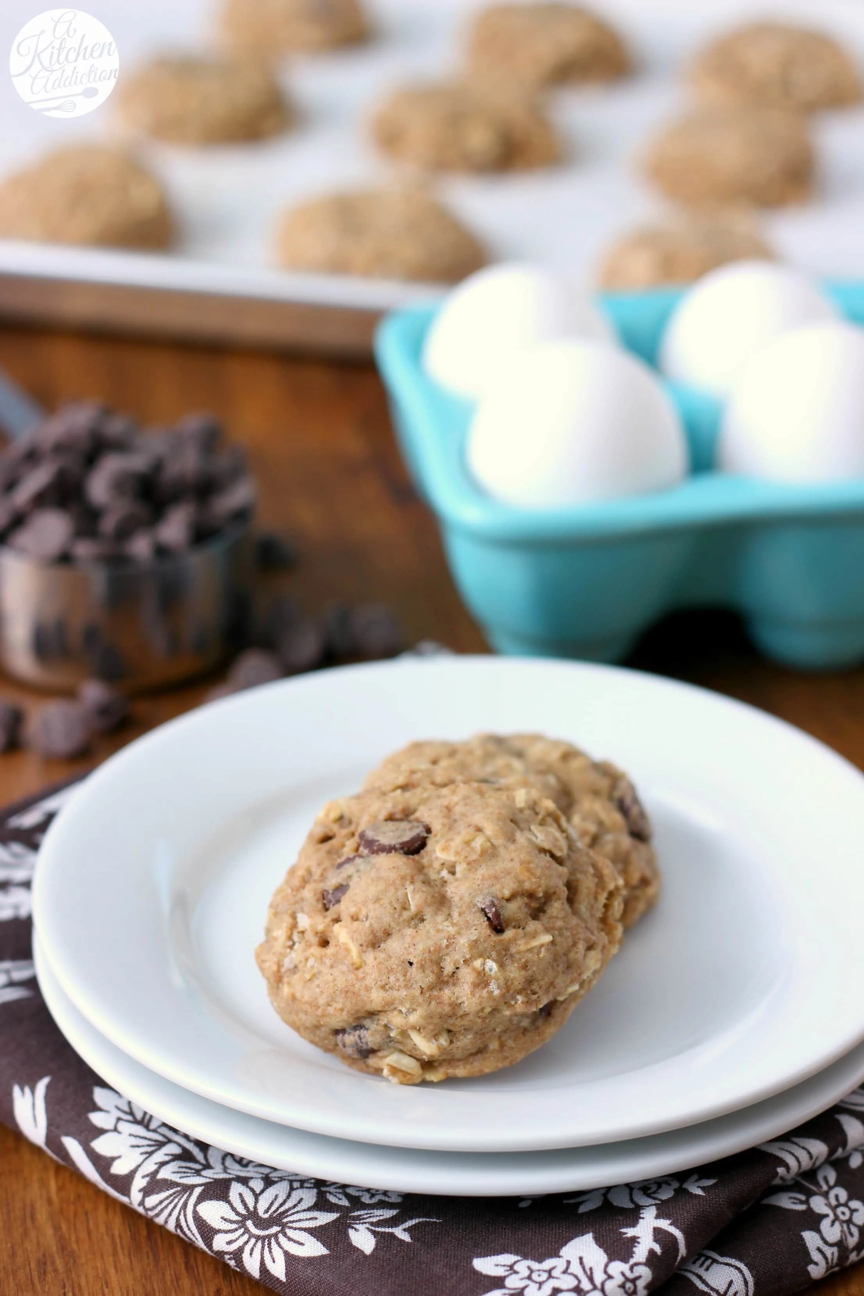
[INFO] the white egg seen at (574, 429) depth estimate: 44.7 centimeters
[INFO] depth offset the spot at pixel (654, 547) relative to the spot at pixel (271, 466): -14.1 centimeters
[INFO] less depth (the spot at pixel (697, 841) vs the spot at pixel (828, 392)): the spot at pixel (697, 841)
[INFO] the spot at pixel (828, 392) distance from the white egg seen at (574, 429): 5.5 centimeters
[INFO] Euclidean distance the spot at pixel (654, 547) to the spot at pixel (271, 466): 17.0 centimeters
